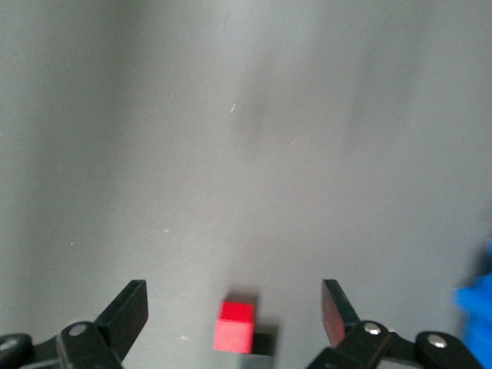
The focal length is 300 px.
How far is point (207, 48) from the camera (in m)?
0.293
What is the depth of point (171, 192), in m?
0.314
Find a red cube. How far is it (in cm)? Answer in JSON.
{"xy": [234, 323], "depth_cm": 30.1}
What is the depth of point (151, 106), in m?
0.301
